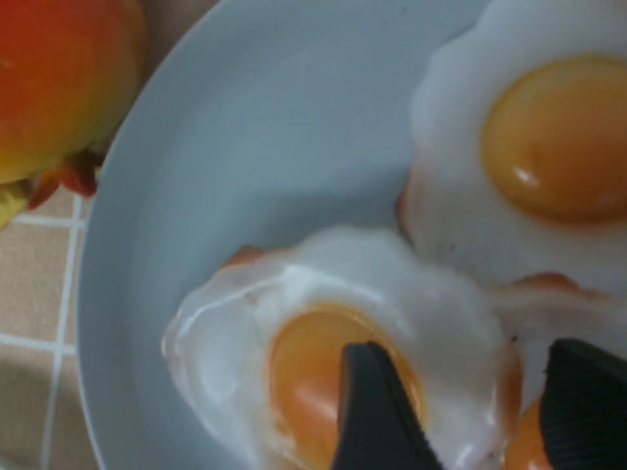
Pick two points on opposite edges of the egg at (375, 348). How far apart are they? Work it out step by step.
Actual span ≈ 9.0 cm
Endpoints: (162, 348), (513, 348)
Apparent span = 513 - 162 = 351 px
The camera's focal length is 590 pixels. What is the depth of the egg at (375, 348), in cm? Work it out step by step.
Distance from the camera = focal length * actual span / apparent span = 590 * 9.0 / 351 = 15.1 cm
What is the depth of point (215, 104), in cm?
17.5
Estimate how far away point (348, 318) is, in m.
0.142
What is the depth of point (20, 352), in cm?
20.3
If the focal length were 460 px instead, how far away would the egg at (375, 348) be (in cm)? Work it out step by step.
Distance from the camera = focal length * actual span / apparent span = 460 * 9.0 / 351 = 11.8 cm
